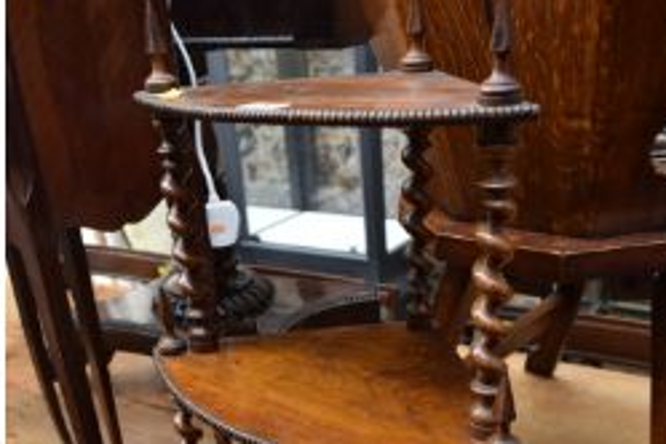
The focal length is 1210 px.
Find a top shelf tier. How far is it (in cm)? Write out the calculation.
Pixel: (338, 100)
Edges: (135, 94), (536, 105)
Span in the image = sqrt((536 - 135)**2 + (105 - 94)**2) = 401 px
True span ~ 38.8 cm
Depth = focal length * true span / span in the image = 1210 * 38.8 / 401 = 117.1 cm
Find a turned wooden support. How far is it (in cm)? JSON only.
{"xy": [493, 252], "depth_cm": 110.3}
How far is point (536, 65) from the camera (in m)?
1.308
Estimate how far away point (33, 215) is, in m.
1.589
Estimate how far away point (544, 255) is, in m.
1.368
